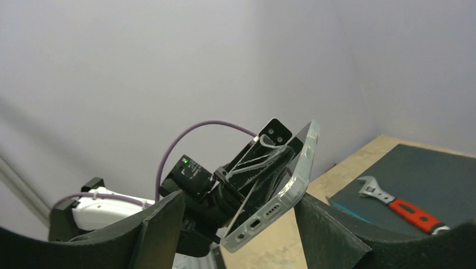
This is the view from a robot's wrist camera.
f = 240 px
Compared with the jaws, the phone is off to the right.
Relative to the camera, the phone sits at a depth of 0.134 metres.
